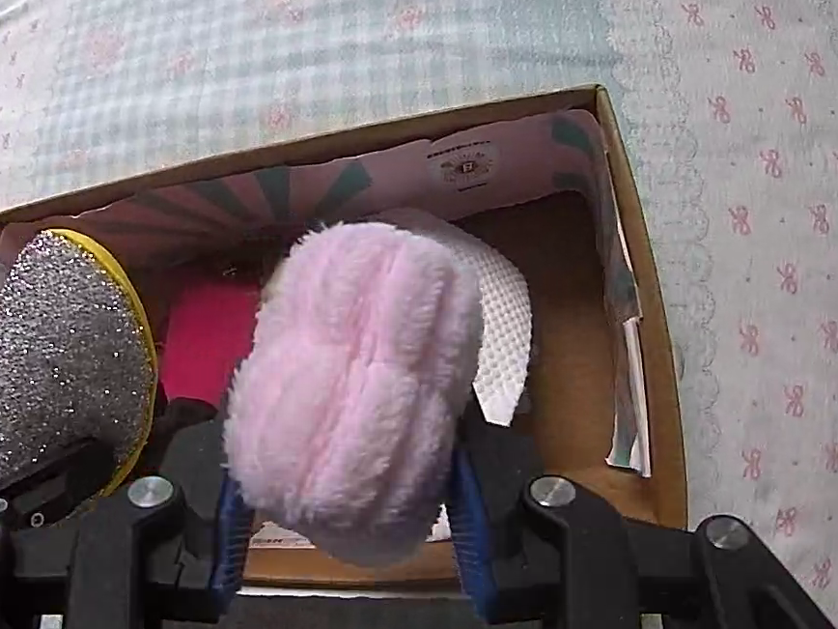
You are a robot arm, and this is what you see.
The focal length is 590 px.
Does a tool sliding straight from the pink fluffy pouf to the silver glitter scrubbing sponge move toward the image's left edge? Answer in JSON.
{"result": "yes"}
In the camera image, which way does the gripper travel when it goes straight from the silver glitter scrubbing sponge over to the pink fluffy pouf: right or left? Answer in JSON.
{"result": "right"}
